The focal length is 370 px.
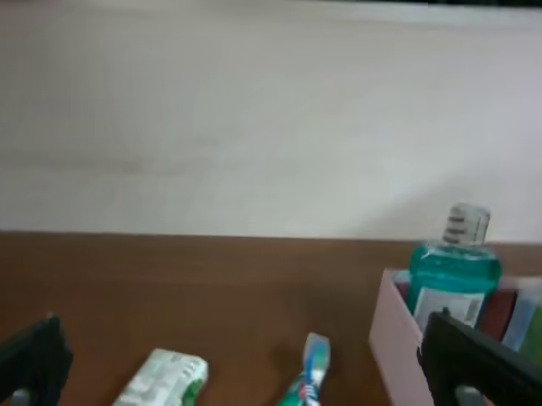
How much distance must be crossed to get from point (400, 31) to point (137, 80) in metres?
0.404

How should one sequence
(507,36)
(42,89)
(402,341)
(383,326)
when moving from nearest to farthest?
1. (402,341)
2. (383,326)
3. (42,89)
4. (507,36)

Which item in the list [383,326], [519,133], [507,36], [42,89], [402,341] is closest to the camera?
[402,341]

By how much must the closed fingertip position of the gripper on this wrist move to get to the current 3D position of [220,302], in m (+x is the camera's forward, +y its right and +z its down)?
(0.373, -0.058, 0.095)

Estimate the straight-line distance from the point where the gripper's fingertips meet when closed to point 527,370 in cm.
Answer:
5.9

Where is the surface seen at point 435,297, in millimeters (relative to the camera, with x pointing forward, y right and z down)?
(356, 155, 90)

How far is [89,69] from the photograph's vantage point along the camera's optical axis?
1.748ft

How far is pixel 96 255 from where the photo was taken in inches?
21.79

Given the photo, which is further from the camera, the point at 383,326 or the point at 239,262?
the point at 239,262

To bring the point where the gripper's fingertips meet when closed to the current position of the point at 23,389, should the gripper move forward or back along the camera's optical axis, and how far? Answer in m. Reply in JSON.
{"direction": "back", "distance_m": 0.020}

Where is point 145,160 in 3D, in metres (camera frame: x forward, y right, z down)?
(0.590, -0.207, -0.069)

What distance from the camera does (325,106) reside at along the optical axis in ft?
1.931

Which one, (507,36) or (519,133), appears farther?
(519,133)

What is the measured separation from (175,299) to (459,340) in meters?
0.428

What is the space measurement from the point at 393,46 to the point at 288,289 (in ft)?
1.298

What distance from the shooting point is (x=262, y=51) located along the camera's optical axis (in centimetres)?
55.0

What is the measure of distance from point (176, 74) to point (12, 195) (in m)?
0.346

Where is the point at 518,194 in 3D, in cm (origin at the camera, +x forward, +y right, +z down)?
(67.8, 44.1, -1.5)

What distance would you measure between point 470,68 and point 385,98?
0.450ft

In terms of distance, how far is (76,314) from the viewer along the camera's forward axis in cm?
42.3

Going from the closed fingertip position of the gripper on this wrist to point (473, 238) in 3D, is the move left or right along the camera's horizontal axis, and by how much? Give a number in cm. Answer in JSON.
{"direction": "right", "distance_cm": 18.3}

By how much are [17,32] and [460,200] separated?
763 mm

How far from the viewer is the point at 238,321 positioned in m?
0.435

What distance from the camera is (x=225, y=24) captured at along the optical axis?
1.743 feet

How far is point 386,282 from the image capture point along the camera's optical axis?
1.245 ft

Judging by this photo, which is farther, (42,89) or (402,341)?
(42,89)

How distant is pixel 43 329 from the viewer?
8.1cm
